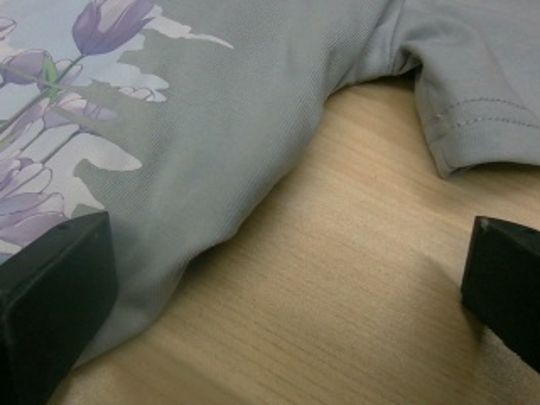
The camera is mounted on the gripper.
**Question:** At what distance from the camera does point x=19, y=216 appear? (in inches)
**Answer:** 3.6 in

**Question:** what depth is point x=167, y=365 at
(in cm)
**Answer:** 8.8 cm

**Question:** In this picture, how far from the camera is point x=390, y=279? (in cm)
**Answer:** 10.0 cm

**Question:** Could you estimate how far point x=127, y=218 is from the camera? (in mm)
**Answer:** 93 mm

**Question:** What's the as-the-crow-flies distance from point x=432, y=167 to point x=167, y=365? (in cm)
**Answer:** 9.6 cm

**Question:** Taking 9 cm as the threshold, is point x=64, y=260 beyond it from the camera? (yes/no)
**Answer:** No

